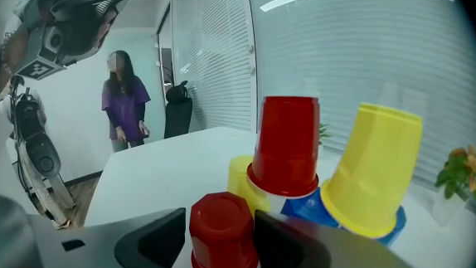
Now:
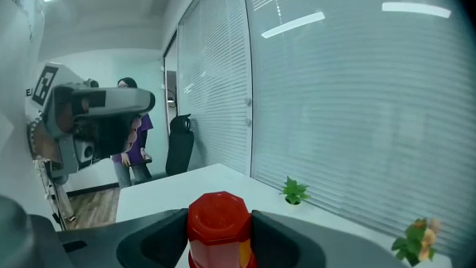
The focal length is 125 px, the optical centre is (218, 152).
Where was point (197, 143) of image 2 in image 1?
[197, 115]
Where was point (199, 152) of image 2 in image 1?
[199, 122]
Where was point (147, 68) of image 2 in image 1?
[140, 45]
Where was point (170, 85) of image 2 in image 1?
[165, 61]
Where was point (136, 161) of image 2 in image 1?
[135, 137]
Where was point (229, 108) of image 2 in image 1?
[229, 63]
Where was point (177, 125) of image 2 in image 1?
[173, 95]
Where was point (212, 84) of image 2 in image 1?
[210, 44]
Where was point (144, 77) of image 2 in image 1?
[138, 54]
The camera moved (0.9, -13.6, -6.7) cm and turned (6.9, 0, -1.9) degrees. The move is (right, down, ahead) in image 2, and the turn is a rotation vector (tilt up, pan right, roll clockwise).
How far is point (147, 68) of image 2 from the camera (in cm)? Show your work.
Match in image 1: (140, 45)
Lens distortion: too large to triangulate
Estimated depth ≈ 171.1 cm
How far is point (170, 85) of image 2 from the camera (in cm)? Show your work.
Match in image 1: (165, 61)
Lens distortion: too large to triangulate
Estimated depth ≈ 197.3 cm
